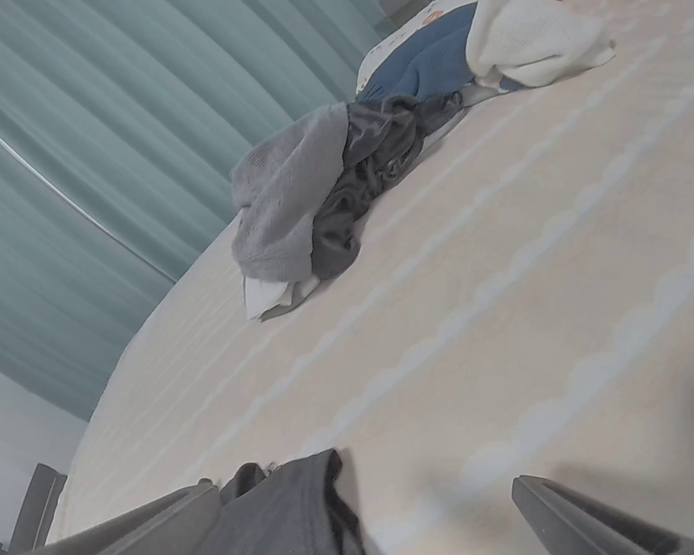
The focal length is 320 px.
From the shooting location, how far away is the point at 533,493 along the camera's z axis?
0.218 ft

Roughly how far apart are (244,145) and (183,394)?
1276 millimetres

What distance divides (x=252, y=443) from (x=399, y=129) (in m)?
0.33

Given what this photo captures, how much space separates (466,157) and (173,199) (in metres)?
1.51

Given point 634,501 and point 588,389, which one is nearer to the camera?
point 634,501

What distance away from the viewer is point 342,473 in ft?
0.51

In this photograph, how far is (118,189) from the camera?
1.35 metres

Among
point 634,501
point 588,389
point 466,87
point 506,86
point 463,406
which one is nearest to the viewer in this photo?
point 634,501

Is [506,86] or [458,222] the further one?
[506,86]

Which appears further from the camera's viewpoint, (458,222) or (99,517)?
(99,517)

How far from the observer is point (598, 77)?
235 mm

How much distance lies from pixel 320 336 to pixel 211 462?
15.5cm

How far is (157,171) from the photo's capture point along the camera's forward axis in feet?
4.47

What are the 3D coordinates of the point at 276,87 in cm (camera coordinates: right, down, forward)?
(-30.6, -83.3, 131.8)

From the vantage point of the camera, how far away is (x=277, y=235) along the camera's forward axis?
28.7cm

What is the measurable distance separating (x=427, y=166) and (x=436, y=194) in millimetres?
68

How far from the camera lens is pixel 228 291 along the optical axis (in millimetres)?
559

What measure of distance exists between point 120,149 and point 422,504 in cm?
172.2

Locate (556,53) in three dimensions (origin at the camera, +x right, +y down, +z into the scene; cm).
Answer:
(19.9, -22.6, 25.0)

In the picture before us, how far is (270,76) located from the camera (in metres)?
1.29

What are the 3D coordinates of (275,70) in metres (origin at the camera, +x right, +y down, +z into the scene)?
(-0.308, -0.900, 1.282)

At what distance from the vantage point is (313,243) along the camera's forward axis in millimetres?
299

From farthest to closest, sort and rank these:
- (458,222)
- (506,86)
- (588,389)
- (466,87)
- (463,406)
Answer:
(466,87) > (506,86) > (458,222) > (463,406) > (588,389)
